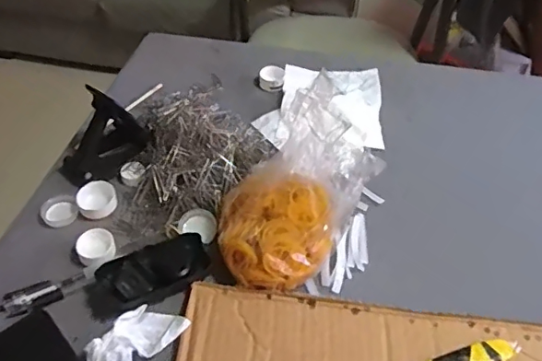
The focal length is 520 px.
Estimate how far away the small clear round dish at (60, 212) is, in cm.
59.2
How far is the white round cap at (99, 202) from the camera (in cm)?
59.0
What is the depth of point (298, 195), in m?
0.43
